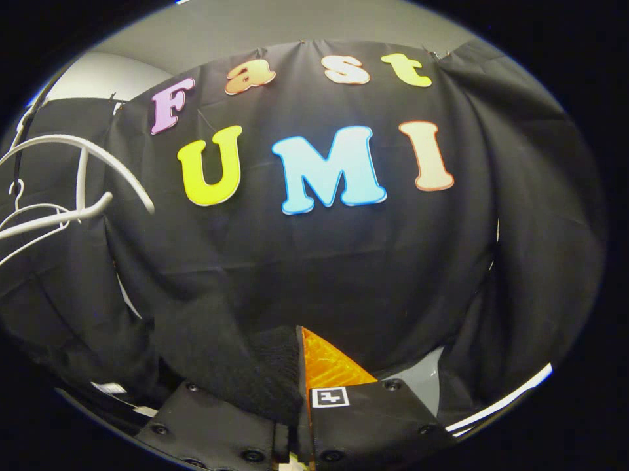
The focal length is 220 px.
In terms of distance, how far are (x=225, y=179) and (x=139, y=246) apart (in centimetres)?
49.6

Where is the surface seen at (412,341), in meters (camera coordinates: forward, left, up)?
(0.792, -0.475, -0.555)

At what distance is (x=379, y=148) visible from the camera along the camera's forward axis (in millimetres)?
627

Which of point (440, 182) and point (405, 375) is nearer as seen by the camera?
point (440, 182)

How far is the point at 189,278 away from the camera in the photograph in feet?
2.166

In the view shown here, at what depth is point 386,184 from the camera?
636 millimetres

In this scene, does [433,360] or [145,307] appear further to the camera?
[433,360]

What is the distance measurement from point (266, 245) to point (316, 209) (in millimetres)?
207

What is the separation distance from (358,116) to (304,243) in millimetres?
542

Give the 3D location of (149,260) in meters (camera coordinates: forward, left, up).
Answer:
(0.654, 0.661, -0.113)

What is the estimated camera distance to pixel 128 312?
0.628 meters

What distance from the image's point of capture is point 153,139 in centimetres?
67.7

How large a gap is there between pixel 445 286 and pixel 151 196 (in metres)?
1.291

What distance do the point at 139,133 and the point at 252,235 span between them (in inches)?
36.25

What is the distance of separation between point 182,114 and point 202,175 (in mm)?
426

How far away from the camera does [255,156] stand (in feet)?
2.157

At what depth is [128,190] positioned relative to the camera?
61.8cm

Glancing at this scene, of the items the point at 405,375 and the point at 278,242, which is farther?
the point at 405,375

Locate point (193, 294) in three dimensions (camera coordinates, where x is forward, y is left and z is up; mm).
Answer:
(663, 446, -252)

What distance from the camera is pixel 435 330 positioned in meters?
0.799

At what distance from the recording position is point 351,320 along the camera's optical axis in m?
0.693
